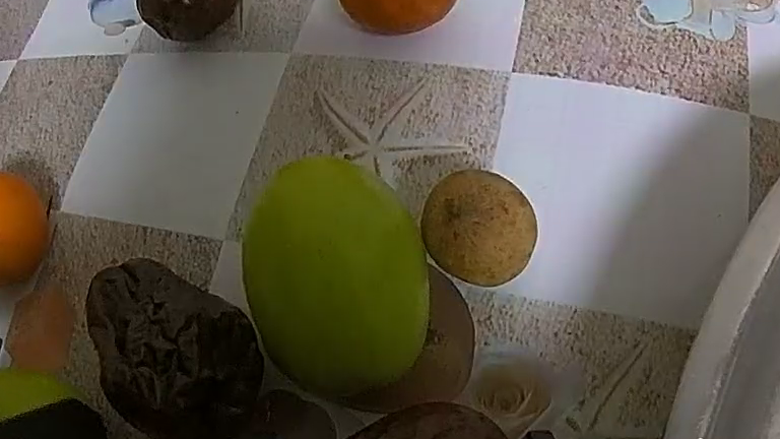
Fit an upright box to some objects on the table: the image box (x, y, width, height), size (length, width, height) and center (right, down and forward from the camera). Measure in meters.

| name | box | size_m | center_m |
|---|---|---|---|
| green fruit | [242, 156, 188, 241] | [0.045, 0.035, 0.036] | [-0.009, 0.014, 0.133] |
| small brown round fruit | [420, 170, 117, 117] | [0.024, 0.022, 0.021] | [0.020, 0.004, 0.138] |

